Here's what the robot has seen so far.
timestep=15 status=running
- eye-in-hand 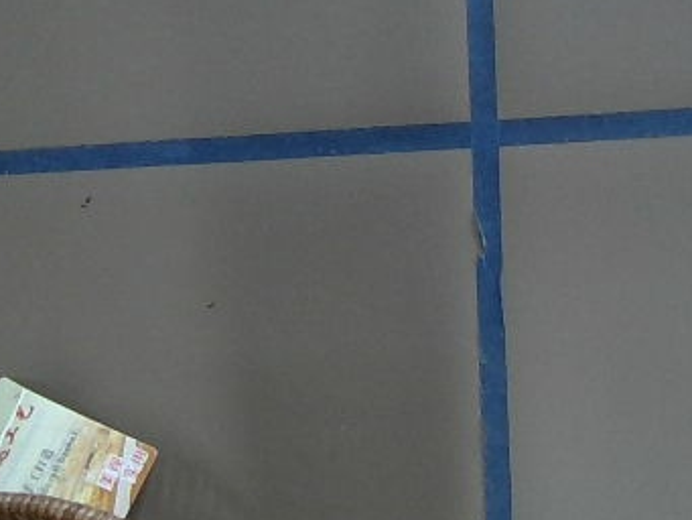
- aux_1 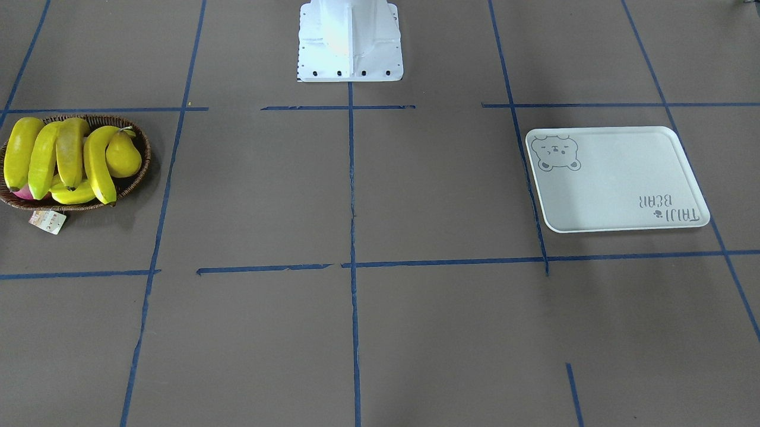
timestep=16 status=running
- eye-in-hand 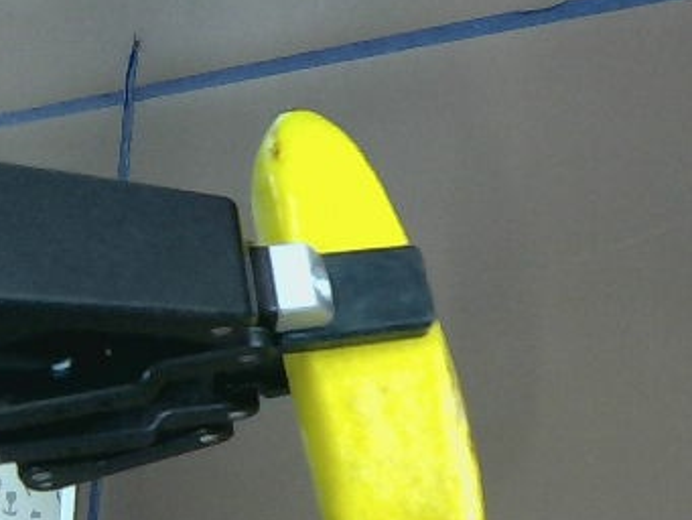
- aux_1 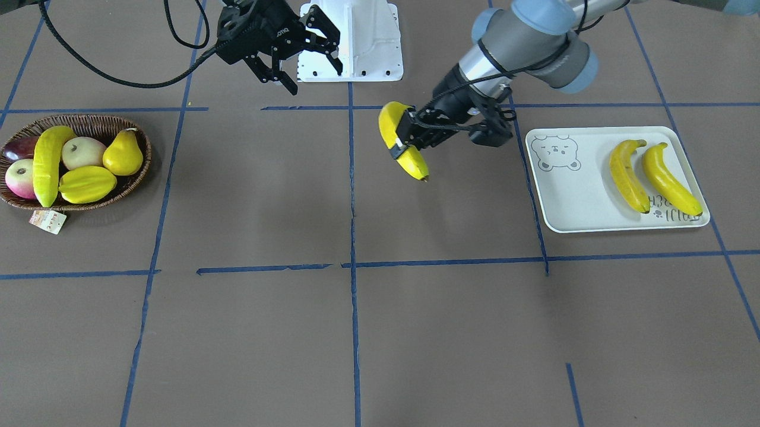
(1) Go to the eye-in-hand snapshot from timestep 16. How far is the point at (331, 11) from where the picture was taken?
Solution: 54.7 cm.
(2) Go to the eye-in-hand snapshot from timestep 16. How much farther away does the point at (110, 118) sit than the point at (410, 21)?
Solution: 14.7 cm.
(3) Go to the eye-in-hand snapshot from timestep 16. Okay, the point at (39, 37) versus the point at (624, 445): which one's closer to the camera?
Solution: The point at (624, 445).
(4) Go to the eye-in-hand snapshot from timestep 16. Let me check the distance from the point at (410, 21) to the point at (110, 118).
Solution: 24.5 cm.
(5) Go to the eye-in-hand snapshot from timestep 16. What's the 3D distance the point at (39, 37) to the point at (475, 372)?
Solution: 45.0 cm.
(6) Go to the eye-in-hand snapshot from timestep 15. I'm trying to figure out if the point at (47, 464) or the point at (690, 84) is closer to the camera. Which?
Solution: The point at (690, 84).
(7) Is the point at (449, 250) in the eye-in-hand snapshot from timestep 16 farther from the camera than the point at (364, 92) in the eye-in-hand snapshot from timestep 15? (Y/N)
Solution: Y.
